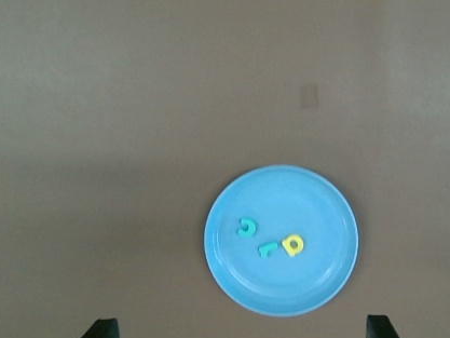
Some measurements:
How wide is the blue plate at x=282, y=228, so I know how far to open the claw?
0.198 metres

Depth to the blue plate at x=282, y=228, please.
0.558 metres

